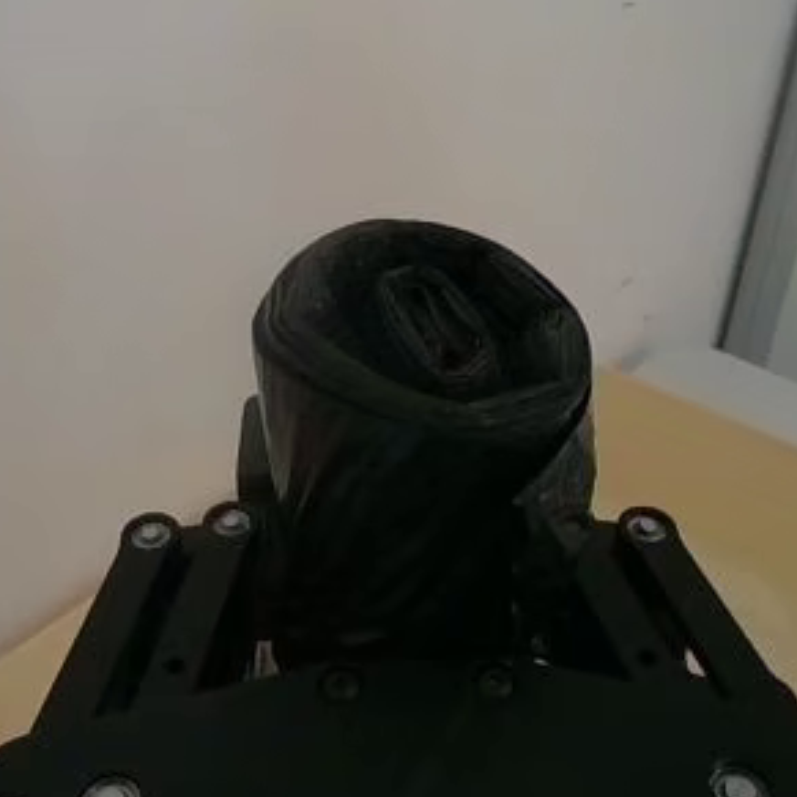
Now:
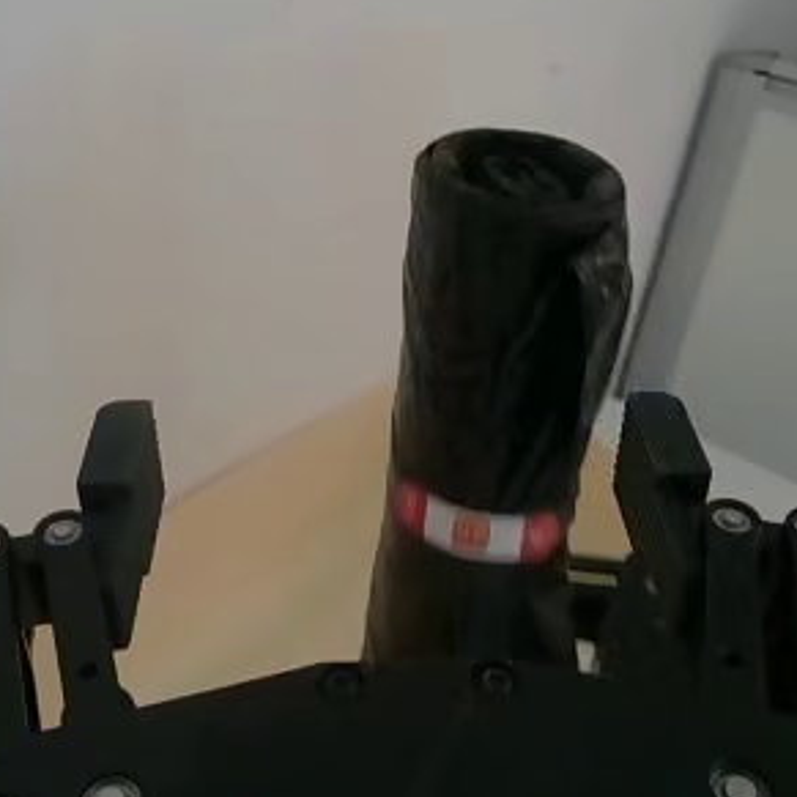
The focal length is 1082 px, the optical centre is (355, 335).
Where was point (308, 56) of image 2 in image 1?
[341, 8]
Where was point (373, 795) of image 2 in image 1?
on the gripper
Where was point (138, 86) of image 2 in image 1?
[152, 56]
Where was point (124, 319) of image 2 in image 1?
[163, 304]
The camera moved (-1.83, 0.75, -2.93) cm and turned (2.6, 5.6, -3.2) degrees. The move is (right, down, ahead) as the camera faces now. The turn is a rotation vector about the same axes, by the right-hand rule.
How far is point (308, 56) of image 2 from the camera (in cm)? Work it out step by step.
Same point in image 1: (341, 8)
Lens distortion: small
Without the rotation = (341, 8) rotated by (-2.6, -5.6, 3.2) degrees = (252, 56)
Parallax in x = 252 - 308 = -56 px
Pixels from centre = 252 - 355 = -103 px
Depth = (focal length * move right - pixels from centre * move ahead) / parallax = (1082 * (-1.83) - (-103) * (-2.93)) / (-56) = (-1980.06 - 301.79) / (-56) = -2281.85 / (-56) = 40.7 cm
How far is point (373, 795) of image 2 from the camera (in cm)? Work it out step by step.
Same point in image 1: it moves with the camera, so can't triangulate
Depth by eye ~ 10.1 cm
